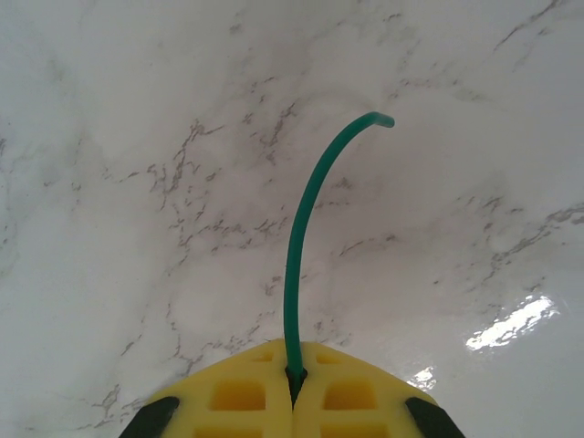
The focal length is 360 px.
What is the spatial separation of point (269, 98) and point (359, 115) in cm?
3.1

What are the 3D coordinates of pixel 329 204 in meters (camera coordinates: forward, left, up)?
(0.120, -0.013, 0.006)

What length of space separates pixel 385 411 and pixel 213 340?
0.294ft

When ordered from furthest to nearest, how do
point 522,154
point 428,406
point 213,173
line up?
1. point 213,173
2. point 522,154
3. point 428,406

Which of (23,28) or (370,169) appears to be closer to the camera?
(370,169)

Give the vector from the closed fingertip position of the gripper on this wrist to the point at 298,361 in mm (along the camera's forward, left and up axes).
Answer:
(-17, -1, 6)

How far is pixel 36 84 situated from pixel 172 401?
0.464 ft

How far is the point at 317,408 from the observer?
62 millimetres

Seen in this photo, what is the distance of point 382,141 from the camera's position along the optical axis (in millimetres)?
114

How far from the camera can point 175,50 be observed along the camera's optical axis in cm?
12.7

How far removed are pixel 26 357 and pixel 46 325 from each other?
2.0 centimetres

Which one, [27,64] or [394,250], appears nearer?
[394,250]

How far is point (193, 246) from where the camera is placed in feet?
0.439

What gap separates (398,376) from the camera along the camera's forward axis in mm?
122

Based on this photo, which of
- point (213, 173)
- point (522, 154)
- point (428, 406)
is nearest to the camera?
point (428, 406)

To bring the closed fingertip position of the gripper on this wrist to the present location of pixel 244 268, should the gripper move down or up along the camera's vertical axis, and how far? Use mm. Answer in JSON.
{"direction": "up", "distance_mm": 19}

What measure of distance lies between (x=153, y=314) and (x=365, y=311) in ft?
0.269

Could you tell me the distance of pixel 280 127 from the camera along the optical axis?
12.1cm

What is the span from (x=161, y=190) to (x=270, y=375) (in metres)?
0.088

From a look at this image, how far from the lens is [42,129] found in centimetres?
14.3

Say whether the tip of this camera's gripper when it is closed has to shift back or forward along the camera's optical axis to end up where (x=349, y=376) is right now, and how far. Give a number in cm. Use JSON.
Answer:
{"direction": "back", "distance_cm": 2.1}

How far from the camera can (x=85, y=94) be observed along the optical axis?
0.137 meters

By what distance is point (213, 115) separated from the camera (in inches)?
4.97

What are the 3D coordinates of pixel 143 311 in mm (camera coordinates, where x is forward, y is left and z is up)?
(142, 59, -36)

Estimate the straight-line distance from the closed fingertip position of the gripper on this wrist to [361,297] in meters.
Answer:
0.038

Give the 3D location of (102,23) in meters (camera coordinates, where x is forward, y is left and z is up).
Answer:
(0.132, 0.070, 0.074)

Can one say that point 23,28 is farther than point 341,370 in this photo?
Yes
